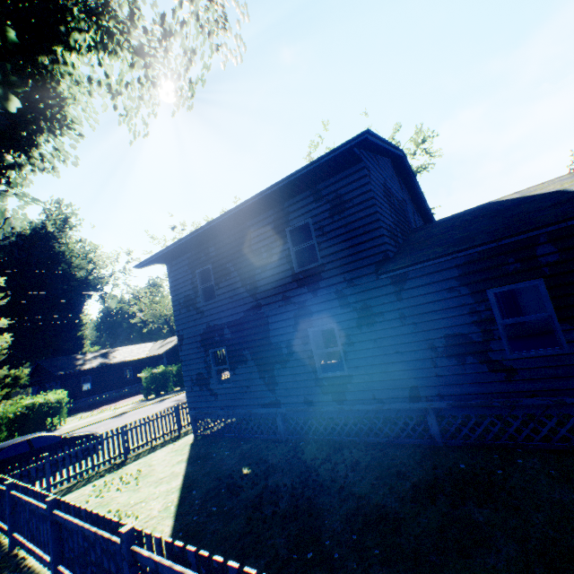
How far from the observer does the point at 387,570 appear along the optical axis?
4098 mm

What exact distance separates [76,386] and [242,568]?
38.8 metres

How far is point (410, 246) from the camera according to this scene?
28.4 feet

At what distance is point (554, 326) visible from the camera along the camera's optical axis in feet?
20.0

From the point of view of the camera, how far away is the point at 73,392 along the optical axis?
33656 mm

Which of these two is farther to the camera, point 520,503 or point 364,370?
point 364,370

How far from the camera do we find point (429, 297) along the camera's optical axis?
7.43m

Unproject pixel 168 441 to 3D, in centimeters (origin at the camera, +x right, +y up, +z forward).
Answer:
(-530, -689, 1279)

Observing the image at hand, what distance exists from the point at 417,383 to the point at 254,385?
5766mm

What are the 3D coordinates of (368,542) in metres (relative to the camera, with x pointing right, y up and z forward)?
(1.33, -4.17, 4.69)

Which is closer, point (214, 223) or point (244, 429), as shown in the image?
point (214, 223)

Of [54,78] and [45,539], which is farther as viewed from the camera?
[54,78]

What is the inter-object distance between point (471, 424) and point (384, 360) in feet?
7.91

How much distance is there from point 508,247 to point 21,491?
492 inches

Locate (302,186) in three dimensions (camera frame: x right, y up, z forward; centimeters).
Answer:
(50, 323, 919)

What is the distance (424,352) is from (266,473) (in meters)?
5.36

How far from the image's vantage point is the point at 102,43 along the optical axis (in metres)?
9.59

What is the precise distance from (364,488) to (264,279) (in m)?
6.82

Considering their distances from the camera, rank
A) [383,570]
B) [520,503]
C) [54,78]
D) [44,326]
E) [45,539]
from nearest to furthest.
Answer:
[383,570], [520,503], [45,539], [54,78], [44,326]

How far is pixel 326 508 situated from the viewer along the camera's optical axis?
5770mm

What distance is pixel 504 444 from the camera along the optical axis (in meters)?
6.58

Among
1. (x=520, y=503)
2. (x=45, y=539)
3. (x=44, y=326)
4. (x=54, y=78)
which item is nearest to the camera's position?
(x=520, y=503)

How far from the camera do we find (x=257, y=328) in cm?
1068
